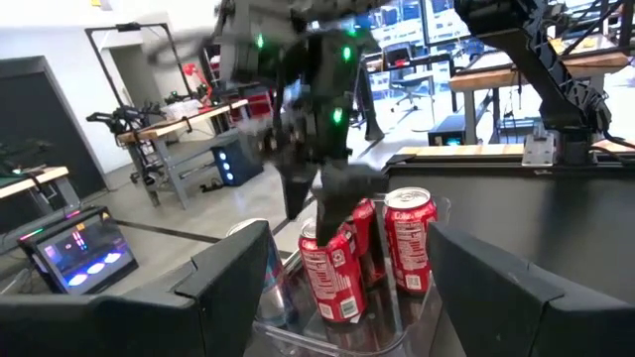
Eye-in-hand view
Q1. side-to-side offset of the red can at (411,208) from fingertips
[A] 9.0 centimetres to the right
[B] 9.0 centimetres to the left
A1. A

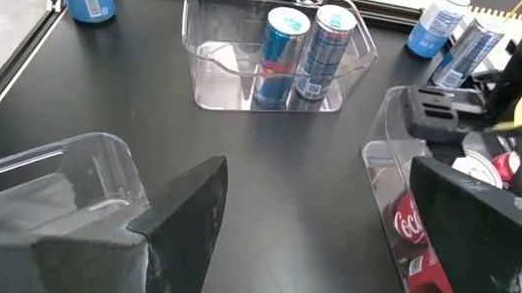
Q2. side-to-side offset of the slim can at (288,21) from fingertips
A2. 1.0 centimetres to the left

